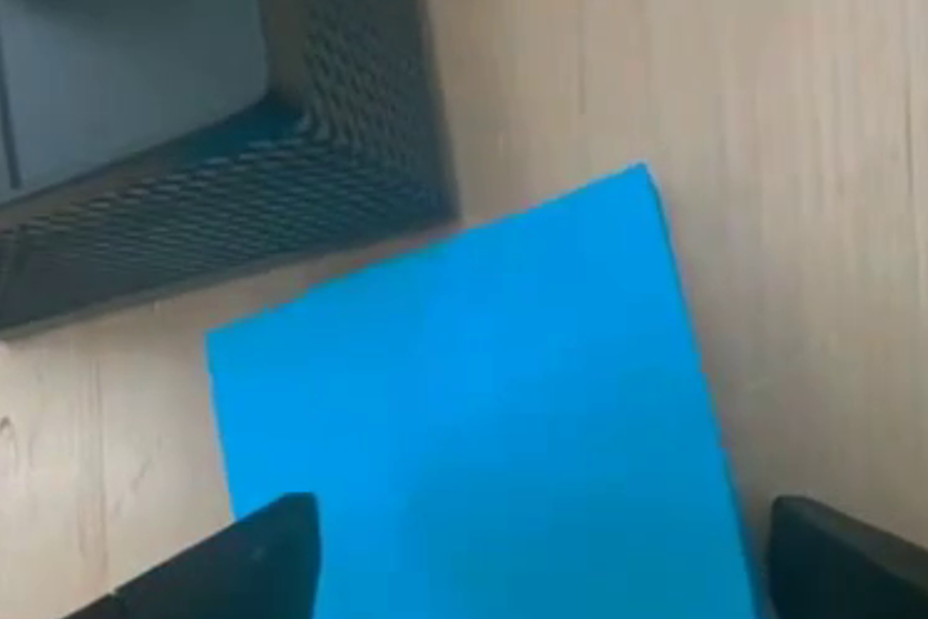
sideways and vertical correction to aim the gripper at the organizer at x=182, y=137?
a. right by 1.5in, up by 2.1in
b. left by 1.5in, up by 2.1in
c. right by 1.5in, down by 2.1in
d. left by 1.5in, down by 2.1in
b.
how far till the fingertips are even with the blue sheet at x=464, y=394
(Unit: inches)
0.3in.
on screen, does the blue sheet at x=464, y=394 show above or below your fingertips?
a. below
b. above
b.
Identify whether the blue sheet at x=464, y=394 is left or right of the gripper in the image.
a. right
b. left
b.
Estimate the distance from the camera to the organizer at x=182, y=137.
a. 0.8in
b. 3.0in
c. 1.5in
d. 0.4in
b.
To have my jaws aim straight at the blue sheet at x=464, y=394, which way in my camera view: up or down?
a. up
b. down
a.
